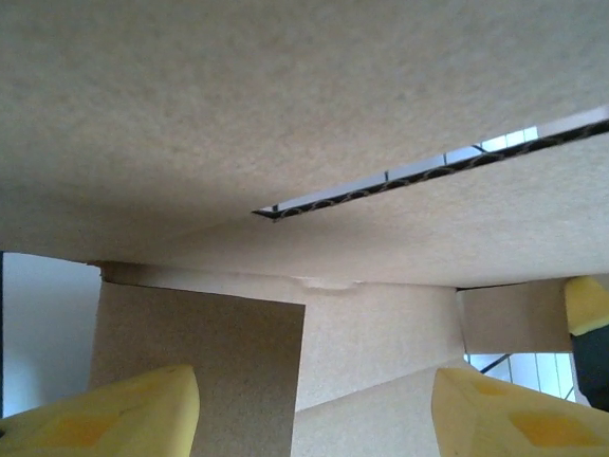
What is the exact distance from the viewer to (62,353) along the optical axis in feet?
0.362

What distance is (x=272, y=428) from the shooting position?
0.332ft

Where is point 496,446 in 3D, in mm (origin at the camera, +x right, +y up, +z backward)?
(30, -34, -64)

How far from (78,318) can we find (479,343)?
0.935 ft

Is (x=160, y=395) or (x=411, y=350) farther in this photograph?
(x=411, y=350)

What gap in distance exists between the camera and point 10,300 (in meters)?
0.103

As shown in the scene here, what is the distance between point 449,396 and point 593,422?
0.025 m

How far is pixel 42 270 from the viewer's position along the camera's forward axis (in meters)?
0.110

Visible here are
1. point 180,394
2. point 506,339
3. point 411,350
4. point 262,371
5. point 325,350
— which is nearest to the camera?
point 180,394

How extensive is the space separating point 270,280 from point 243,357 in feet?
0.225

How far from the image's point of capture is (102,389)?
0.256 ft

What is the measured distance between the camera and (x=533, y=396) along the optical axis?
75mm

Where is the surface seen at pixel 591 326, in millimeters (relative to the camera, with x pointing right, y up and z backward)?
(176, -60, -252)

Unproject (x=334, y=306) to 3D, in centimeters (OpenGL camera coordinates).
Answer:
(1.5, -3.7, -20.0)

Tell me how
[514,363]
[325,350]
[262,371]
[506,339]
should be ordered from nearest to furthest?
1. [262,371]
2. [325,350]
3. [506,339]
4. [514,363]

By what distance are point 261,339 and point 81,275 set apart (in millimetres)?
55

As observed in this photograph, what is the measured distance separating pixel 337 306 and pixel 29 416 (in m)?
0.148

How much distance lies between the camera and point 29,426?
66 millimetres

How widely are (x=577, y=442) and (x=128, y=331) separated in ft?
0.310

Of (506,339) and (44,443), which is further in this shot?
(506,339)

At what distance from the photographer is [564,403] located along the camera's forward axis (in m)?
0.072

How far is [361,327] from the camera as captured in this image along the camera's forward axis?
0.215 m

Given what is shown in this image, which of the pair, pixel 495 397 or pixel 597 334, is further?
pixel 597 334
